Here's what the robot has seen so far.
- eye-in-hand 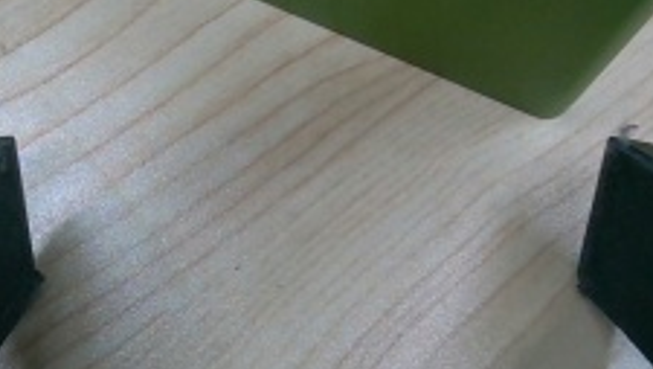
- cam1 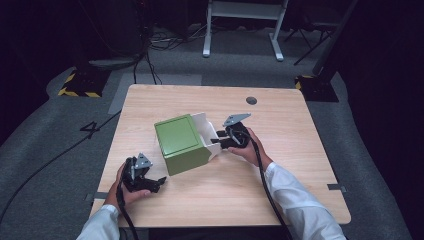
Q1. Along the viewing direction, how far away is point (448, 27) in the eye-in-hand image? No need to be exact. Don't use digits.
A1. Eleven centimetres.

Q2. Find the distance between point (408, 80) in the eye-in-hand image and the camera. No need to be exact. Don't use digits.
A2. Twelve centimetres.

